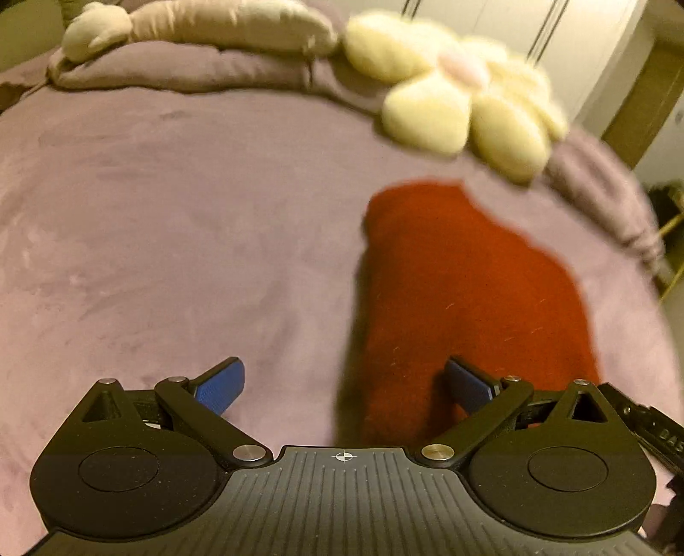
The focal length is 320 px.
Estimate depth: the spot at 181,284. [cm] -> 24.8
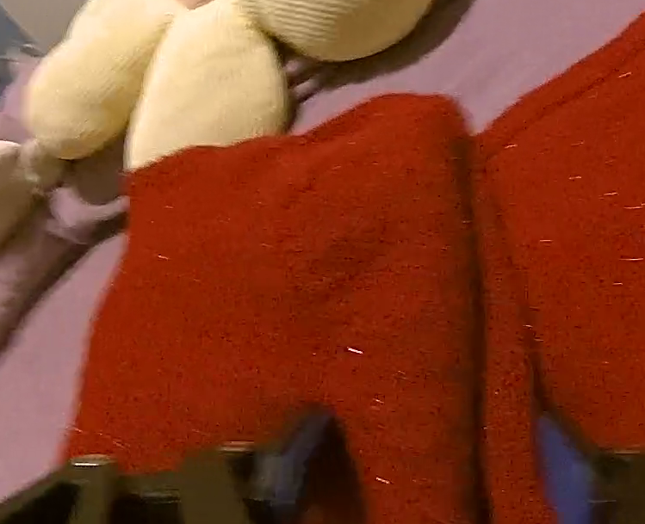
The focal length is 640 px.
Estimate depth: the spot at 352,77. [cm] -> 50.5
